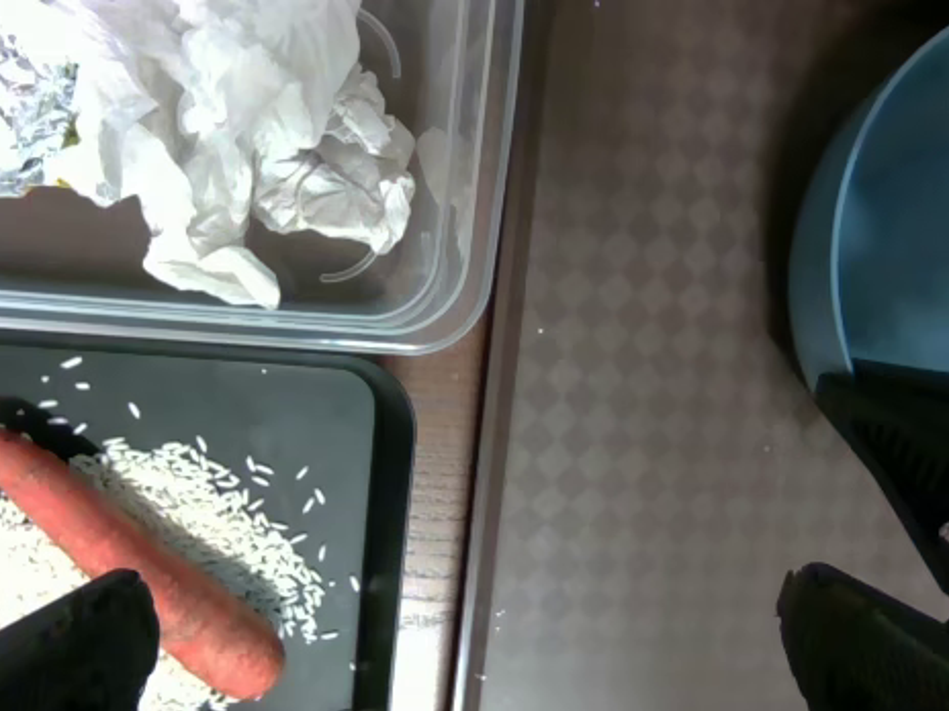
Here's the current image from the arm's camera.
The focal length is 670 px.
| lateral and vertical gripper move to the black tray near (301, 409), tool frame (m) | left 0.060 and down 0.051 |
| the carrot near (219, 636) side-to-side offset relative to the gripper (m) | left 0.082 |
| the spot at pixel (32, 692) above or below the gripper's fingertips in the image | below |
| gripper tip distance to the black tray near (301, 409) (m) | 0.165 |
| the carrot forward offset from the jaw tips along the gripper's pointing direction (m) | 0.091 |
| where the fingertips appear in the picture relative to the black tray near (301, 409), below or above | below |
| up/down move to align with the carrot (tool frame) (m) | down 0.109 |
